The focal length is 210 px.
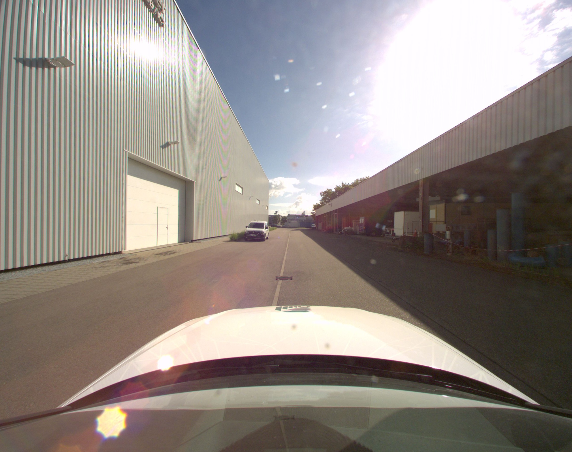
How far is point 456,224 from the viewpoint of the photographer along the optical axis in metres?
10.4

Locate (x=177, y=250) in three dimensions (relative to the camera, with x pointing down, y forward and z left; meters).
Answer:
(1.32, 11.20, 5.88)

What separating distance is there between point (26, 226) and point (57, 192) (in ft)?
4.10

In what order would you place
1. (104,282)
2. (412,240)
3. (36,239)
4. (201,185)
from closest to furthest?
(104,282)
(36,239)
(412,240)
(201,185)

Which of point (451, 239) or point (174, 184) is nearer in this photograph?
point (451, 239)

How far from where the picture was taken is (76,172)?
706cm

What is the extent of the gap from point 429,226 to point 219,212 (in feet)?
57.1

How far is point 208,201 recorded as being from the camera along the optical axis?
60.1 ft

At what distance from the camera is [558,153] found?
11.1m

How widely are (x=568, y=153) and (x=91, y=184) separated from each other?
850 inches

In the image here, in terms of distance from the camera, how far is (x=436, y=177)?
57.2 feet

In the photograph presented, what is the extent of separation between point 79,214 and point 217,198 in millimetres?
13532

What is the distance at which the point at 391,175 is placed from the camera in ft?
50.4

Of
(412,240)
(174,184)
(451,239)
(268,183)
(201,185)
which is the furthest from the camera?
(268,183)

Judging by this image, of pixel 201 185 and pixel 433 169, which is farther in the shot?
pixel 201 185

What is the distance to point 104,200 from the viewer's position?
8165 mm

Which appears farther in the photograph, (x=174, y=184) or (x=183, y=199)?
(x=183, y=199)

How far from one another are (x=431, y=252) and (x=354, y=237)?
1319cm

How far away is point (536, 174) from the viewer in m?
14.4

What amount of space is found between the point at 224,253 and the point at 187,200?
7200mm

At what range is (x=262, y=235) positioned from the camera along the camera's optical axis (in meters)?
18.4

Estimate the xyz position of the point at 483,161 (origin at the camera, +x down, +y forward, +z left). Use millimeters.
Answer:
(-3828, 13031, -11755)

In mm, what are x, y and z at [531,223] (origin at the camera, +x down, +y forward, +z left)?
(-83, 10403, -11732)
